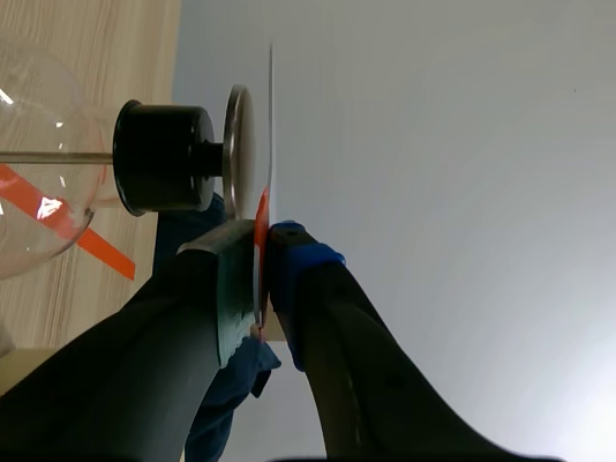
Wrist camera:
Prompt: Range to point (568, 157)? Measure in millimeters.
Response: 1068mm.

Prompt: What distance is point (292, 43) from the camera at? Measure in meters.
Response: 0.938m.

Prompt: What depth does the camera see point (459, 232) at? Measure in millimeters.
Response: 1142mm.

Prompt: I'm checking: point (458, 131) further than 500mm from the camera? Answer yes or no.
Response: Yes.

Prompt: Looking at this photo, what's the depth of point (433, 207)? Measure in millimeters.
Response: 1110mm.

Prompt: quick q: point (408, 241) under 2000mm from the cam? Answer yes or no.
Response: Yes.

